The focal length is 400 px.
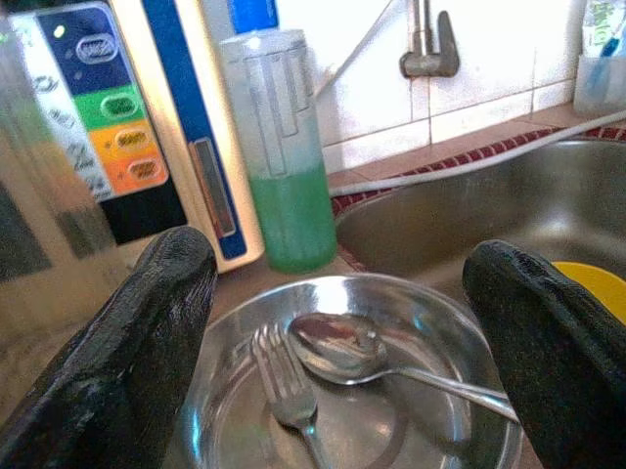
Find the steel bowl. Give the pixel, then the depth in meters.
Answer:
[430, 322], 0.221 meters

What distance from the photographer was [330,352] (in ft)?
0.754

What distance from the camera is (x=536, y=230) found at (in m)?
0.539

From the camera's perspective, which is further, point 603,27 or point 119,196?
point 603,27

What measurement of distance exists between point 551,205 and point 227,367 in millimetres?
493

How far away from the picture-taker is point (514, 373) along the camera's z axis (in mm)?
79

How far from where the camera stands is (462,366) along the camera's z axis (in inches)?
7.84

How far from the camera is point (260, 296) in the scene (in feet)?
0.805

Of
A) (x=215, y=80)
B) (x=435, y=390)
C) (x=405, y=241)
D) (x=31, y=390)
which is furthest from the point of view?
(x=405, y=241)

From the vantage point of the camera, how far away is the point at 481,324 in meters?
0.093

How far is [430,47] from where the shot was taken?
1.462ft

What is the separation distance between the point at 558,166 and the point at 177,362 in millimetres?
562

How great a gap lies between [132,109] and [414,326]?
205 millimetres

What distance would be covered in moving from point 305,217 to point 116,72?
0.490 feet

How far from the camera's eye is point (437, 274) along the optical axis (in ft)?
1.606

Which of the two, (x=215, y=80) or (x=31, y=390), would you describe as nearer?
(x=31, y=390)

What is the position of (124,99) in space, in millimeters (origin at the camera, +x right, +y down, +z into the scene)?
(-108, -76, 221)

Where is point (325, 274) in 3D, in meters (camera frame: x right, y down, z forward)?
(0.007, 0.032, 0.310)
